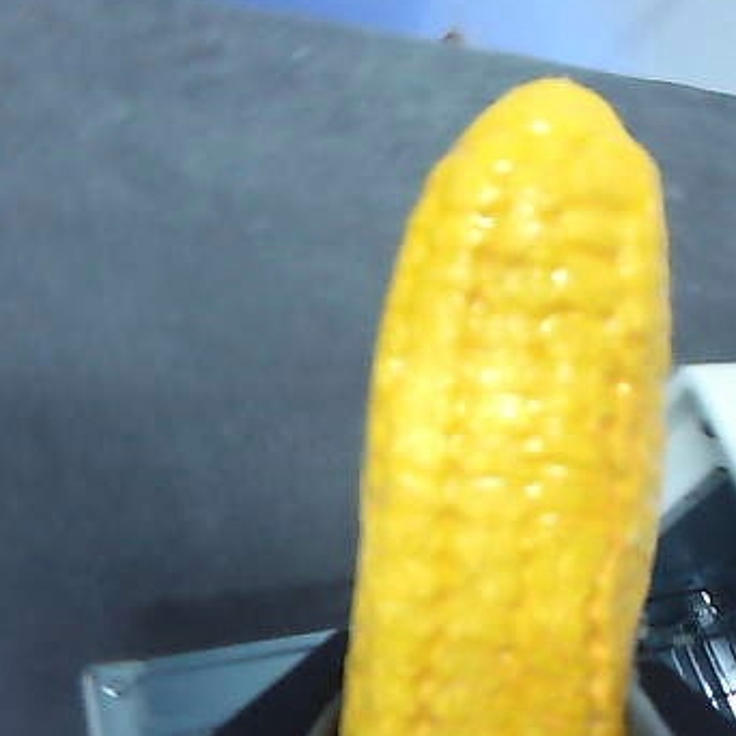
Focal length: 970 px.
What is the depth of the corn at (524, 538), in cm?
9.9
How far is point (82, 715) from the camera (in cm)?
36.2
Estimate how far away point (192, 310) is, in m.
0.485
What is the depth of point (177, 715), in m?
0.328
